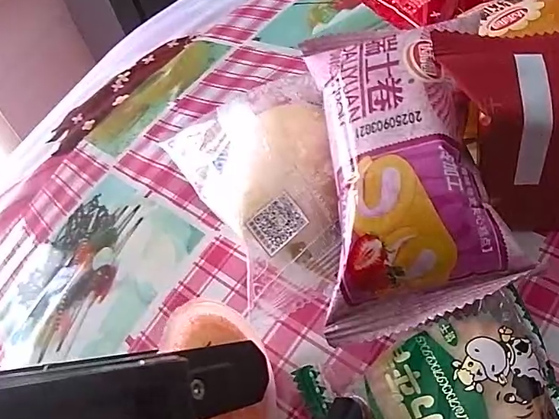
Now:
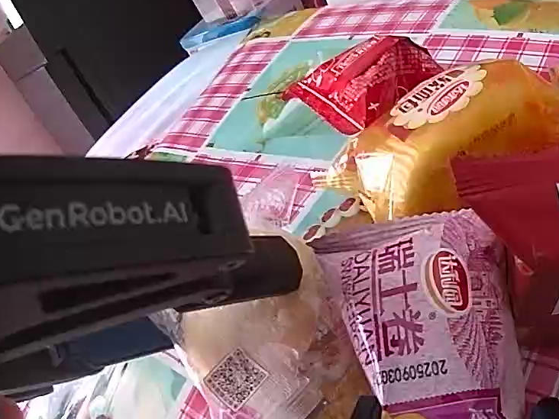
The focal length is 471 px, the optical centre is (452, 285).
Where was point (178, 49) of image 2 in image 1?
out of view
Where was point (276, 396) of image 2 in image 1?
[305, 238]
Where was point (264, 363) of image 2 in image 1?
[306, 209]
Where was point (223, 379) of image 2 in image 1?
[258, 214]
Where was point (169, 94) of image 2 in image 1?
out of view
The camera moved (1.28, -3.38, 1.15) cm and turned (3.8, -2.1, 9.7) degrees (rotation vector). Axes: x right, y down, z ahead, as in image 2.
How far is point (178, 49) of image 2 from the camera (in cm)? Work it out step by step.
Same point in image 1: out of view, so can't triangulate
Depth ≈ 57.1 cm
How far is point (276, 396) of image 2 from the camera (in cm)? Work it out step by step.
Same point in image 1: (305, 238)
Lens distortion: too large to triangulate
Depth ≈ 14.3 cm
